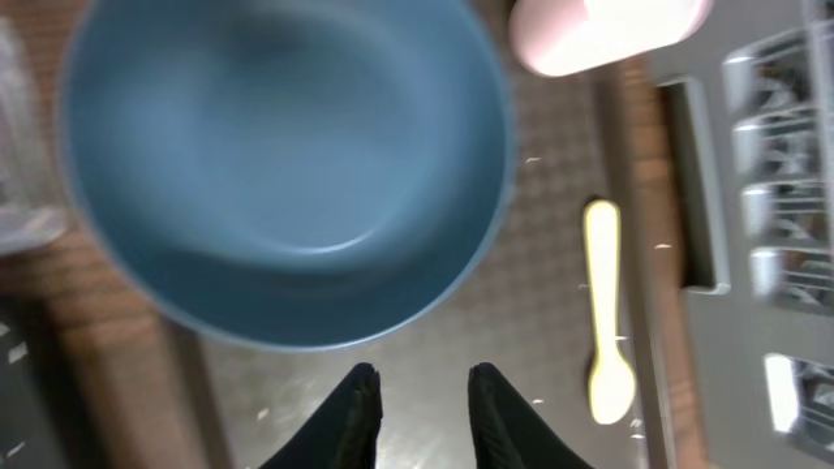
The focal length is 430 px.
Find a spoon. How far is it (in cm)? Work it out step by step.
Location: (613, 383)
Endpoints: (606, 200), (613, 422)
Apparent span = √((613 − 606)² + (422 − 200)²) = 222 px
True span ≈ 15.9 cm
Distance from the camera = focal length × true span / apparent span = 430 × 15.9 / 222 = 30.8 cm
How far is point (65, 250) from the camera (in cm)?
21.4
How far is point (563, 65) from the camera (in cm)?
24.9
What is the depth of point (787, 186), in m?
0.245
